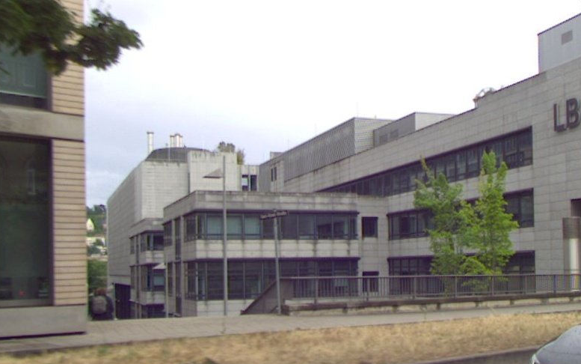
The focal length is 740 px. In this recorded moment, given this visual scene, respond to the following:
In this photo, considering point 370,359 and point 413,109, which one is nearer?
point 370,359

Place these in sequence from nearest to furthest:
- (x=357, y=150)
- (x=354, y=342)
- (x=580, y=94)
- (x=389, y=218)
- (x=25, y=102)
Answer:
(x=354, y=342), (x=25, y=102), (x=580, y=94), (x=389, y=218), (x=357, y=150)

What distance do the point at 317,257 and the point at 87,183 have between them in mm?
44930

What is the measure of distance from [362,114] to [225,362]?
64.8 meters

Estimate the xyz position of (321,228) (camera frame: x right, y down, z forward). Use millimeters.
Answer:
(2806, 4060, 65764)

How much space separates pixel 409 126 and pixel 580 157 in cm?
2361

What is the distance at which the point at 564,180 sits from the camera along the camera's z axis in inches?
1651

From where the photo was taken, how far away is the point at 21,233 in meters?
14.8

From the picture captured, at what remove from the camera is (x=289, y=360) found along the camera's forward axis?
7520 millimetres

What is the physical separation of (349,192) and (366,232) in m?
7.49

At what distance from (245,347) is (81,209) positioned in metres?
6.87

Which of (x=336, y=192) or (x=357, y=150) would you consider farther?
(x=357, y=150)

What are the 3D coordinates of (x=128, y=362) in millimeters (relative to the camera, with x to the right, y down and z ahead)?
(-1753, 1877, 7980)

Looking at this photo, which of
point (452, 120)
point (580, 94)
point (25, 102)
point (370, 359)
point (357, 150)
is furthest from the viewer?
point (357, 150)

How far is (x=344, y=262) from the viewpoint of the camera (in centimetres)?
6009

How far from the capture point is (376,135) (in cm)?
7131

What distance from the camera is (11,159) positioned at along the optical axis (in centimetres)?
1785

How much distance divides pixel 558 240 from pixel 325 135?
3918cm

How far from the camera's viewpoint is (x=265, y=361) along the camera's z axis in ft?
23.3

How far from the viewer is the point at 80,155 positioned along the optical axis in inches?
682

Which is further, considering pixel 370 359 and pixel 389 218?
pixel 389 218

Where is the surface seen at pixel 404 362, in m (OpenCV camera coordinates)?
(1.17, 1.77, 7.41)

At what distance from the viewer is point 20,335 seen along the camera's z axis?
47.3 feet
